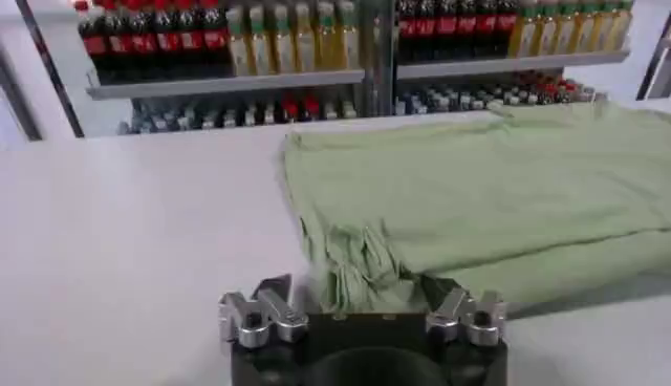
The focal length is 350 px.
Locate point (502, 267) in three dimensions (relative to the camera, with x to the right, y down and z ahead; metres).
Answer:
(0.119, 0.051, 0.247)

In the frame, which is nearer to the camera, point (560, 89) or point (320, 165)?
point (320, 165)

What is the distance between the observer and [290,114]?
1.220 m

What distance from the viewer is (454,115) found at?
529 millimetres

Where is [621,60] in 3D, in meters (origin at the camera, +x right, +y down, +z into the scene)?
(1.060, -0.511, 1.279)

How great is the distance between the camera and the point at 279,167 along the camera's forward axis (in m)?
0.395

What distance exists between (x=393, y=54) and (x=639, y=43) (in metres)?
1.772

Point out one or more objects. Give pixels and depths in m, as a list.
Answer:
- pleated cloth (351, 267): 0.239 m

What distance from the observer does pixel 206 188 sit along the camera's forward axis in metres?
0.356

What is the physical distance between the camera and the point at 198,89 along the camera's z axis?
111.7 centimetres

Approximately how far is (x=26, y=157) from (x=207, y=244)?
34.5 centimetres

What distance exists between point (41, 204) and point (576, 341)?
0.457 metres

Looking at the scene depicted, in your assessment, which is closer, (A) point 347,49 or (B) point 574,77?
(A) point 347,49

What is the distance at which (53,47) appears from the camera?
1.475 meters

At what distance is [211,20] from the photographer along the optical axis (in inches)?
41.77

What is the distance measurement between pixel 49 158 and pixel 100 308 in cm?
31.9

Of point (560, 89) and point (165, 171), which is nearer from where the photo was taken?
point (165, 171)

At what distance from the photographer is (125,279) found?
0.806ft
